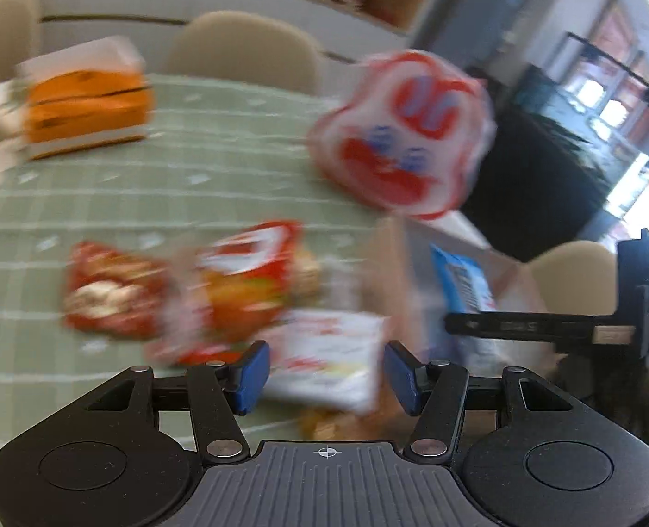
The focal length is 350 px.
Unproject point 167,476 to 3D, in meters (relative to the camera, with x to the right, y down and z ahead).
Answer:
(-0.028, 0.038, 0.049)

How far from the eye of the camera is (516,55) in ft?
5.61

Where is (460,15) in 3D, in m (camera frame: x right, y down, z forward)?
(1.154, -2.115, 2.222)

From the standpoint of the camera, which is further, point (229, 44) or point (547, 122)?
point (547, 122)

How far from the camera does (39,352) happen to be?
171 millimetres

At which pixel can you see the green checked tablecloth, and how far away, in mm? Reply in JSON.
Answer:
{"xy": [186, 181], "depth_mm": 343}

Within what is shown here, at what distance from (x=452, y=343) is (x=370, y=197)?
0.726ft

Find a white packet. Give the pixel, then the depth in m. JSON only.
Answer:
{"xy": [329, 356], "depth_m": 0.225}

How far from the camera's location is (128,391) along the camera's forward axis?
0.265 feet

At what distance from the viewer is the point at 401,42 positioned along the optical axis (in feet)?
3.87

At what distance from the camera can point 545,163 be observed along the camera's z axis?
1685 millimetres

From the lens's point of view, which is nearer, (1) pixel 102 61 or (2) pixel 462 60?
(1) pixel 102 61

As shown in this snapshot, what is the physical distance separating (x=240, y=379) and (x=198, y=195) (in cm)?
28.2

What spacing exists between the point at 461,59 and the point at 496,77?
1.803ft

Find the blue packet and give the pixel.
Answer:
[461, 282]

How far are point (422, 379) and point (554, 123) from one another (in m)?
2.35

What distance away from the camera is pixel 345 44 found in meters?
1.13

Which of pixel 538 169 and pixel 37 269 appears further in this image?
pixel 538 169

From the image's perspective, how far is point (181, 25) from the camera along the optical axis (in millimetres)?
885

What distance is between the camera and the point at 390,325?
26.2 centimetres
